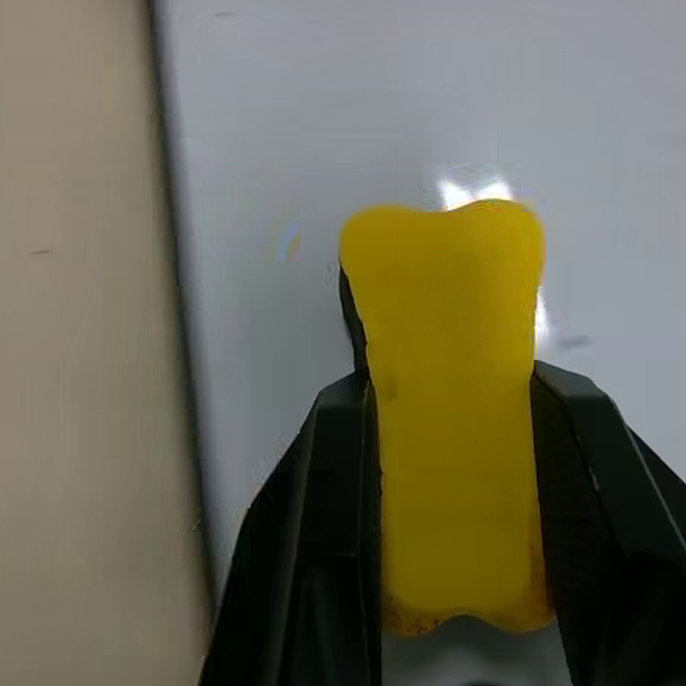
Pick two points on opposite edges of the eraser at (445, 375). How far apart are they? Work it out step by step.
Real size ≈ 6.0 cm
Edges: (441, 211), (453, 617)
Apparent size = √((453 - 441)² + (617 - 211)²) = 406 px
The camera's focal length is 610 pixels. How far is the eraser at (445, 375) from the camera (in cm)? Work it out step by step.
Distance = focal length × real size / apparent size = 610 × 6.0 / 406 = 9.0 cm
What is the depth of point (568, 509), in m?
0.073
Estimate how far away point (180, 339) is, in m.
0.117
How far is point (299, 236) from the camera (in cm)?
11.5
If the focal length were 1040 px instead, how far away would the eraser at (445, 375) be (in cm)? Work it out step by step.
Distance = focal length × real size / apparent size = 1040 × 6.0 / 406 = 15.4 cm
